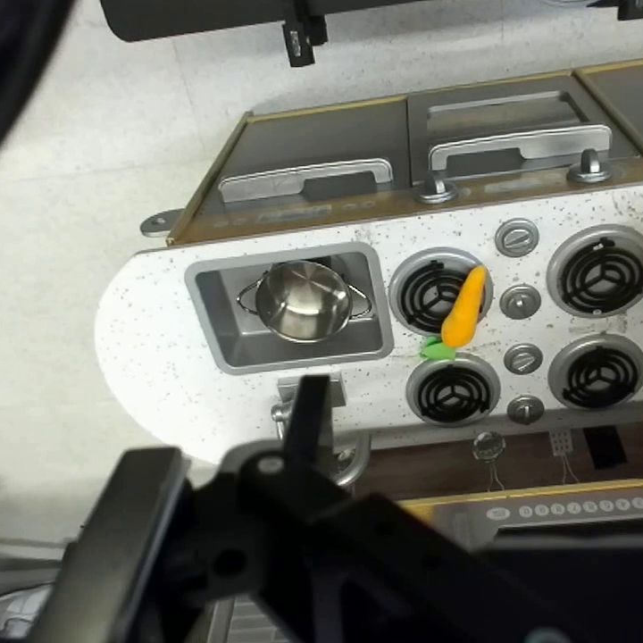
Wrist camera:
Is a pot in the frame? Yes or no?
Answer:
Yes.
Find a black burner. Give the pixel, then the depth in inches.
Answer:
425,297, 34 inches
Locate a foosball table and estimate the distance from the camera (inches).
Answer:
No foosball table in view, so I can't say.
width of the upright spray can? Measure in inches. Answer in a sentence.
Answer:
The camera can't see the upright spray can from here.
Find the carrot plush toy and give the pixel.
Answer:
465,307
